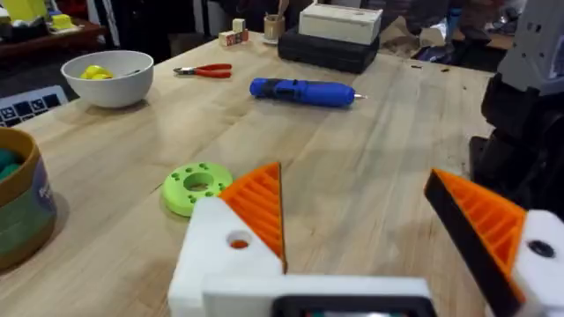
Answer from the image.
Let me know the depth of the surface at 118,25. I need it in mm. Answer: 2592 millimetres
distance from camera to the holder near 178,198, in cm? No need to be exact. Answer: 38 centimetres
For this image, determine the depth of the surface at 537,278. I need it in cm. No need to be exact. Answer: 15 centimetres
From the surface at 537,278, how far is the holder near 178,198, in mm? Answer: 335 millimetres
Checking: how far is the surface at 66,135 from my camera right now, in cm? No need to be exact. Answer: 52 centimetres
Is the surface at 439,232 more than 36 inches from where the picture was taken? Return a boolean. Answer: False
